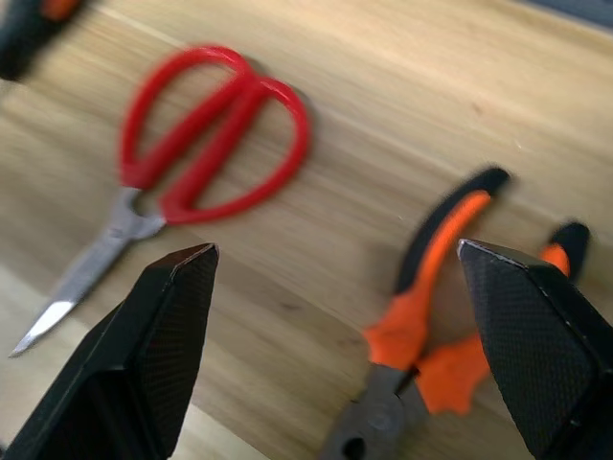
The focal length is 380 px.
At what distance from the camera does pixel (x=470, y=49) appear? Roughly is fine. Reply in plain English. Pixel (x=470, y=49) appears at a camera distance of 19 centimeters.
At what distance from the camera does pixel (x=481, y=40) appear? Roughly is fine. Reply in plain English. Pixel (x=481, y=40) appears at a camera distance of 19 centimeters.
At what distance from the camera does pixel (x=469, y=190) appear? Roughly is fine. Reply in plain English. Pixel (x=469, y=190) appears at a camera distance of 15 centimeters.
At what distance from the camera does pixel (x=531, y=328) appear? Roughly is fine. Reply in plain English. Pixel (x=531, y=328) appears at a camera distance of 7 centimeters.
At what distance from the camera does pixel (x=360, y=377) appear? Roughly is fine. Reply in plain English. Pixel (x=360, y=377) appears at a camera distance of 15 centimeters.
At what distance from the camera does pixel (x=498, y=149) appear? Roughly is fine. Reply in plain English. Pixel (x=498, y=149) appears at a camera distance of 17 centimeters.
